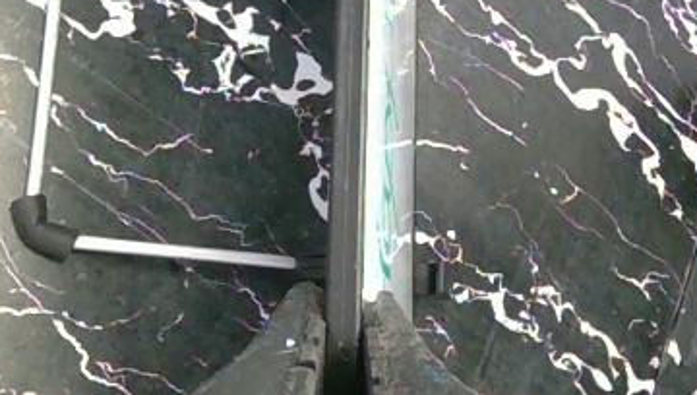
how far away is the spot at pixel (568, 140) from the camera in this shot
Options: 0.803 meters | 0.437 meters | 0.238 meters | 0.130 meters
0.437 meters
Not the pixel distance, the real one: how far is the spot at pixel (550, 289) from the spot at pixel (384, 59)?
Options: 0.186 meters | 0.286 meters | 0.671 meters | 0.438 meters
0.286 meters
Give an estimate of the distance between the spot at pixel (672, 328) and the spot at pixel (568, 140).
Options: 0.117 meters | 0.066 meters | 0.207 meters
0.117 meters
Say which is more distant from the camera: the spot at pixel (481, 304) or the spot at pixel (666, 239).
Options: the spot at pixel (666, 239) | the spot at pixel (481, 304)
the spot at pixel (666, 239)
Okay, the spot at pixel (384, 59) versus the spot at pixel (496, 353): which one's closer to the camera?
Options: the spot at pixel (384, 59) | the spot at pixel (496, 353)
the spot at pixel (384, 59)
